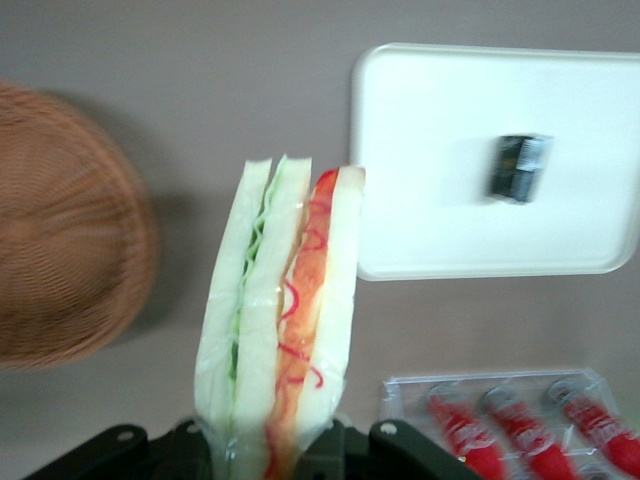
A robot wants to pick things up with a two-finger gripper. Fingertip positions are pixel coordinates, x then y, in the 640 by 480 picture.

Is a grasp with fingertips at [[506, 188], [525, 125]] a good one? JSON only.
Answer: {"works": false, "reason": "finger_hits_object"}

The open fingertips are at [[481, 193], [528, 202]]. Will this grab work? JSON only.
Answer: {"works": true}

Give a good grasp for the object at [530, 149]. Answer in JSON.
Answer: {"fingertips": [[509, 205], [519, 129]]}

